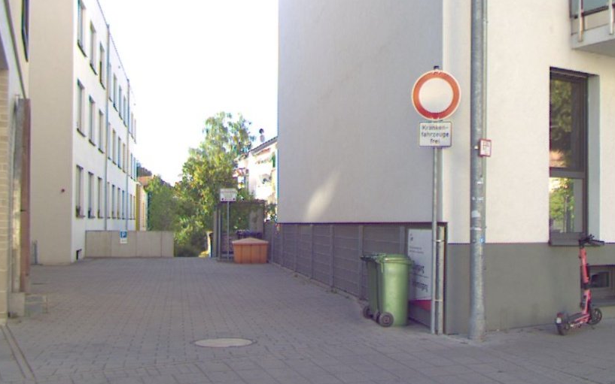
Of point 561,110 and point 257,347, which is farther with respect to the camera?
point 561,110

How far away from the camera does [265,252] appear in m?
27.1

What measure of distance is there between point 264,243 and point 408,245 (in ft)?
55.8

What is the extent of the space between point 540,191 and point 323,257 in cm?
718

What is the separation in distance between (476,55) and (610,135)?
3.00 meters

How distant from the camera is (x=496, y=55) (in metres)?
9.84

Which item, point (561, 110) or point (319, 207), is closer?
point (561, 110)

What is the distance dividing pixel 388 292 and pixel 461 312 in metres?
1.05

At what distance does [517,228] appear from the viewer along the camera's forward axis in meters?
10.00

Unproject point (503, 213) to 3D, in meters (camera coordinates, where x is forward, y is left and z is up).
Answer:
(9.83, -2.59, -0.27)

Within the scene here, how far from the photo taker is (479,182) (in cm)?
933

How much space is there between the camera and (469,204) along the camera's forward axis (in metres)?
9.04

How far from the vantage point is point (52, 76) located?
25.5 meters

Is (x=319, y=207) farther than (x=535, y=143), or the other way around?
(x=319, y=207)

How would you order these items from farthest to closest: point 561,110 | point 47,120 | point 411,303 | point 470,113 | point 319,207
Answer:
point 47,120 → point 319,207 → point 561,110 → point 411,303 → point 470,113

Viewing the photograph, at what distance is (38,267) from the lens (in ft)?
82.4

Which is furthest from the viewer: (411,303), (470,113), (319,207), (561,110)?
(319,207)

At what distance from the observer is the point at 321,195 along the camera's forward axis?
16.7 m

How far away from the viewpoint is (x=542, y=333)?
33.2 ft

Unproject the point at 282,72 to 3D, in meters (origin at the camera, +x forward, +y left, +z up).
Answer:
(22.88, 0.78, 3.53)

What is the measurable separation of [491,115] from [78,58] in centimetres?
2247

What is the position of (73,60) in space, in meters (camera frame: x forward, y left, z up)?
(27.25, 8.64, 4.66)

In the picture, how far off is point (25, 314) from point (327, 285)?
19.9 ft
